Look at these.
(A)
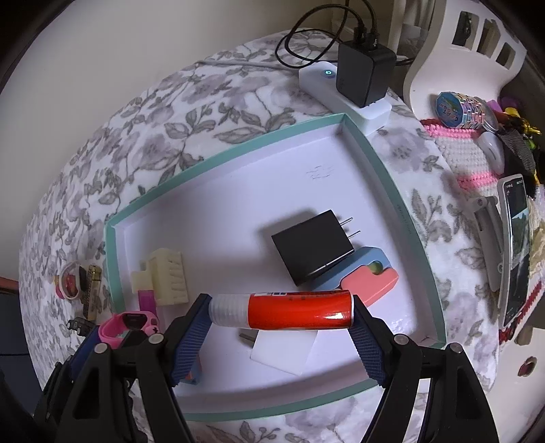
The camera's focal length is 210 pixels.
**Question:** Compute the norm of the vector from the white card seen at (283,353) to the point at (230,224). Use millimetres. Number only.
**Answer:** 121

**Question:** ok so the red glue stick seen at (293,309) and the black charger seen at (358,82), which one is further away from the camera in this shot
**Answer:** black charger

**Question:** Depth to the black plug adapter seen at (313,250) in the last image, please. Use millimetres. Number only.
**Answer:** 147

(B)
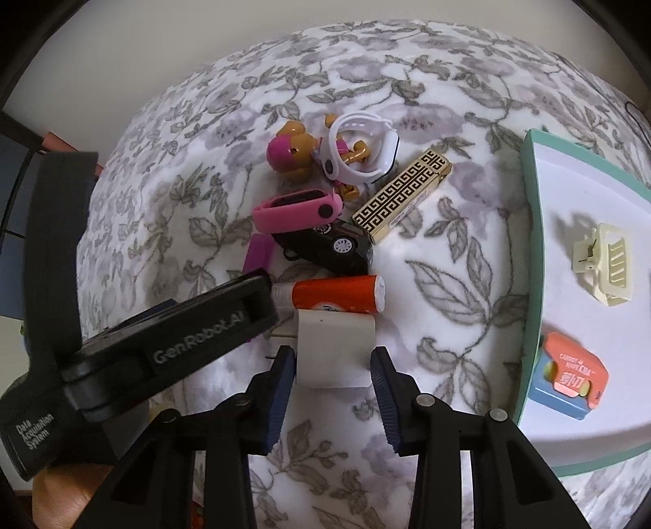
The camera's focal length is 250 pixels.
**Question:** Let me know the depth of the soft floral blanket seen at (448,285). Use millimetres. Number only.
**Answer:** 143

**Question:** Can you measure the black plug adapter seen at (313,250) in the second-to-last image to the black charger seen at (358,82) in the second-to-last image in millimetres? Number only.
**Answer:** 160

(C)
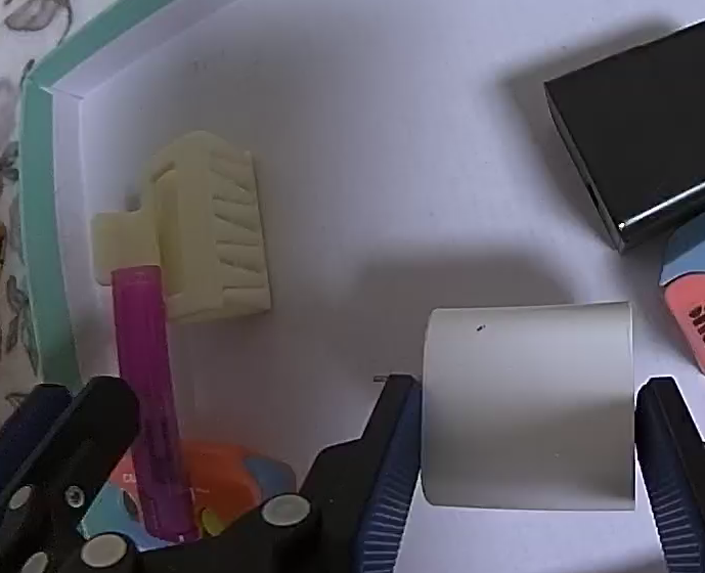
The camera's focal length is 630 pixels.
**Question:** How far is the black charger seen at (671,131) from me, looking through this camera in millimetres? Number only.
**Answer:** 120

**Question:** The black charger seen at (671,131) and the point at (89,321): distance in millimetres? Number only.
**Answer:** 206

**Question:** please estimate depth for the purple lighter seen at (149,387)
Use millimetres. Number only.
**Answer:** 174

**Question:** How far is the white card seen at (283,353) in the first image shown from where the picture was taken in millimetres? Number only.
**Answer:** 137

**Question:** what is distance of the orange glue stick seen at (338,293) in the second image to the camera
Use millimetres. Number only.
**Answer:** 137

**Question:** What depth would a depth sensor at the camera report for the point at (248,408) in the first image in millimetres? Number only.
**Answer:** 147

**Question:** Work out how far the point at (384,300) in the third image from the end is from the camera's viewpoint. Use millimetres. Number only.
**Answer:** 158

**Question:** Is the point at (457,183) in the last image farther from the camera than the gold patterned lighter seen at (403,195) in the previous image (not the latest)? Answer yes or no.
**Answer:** Yes

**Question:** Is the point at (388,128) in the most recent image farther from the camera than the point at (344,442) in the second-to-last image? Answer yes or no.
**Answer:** Yes

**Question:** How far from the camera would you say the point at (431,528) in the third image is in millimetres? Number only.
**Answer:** 171

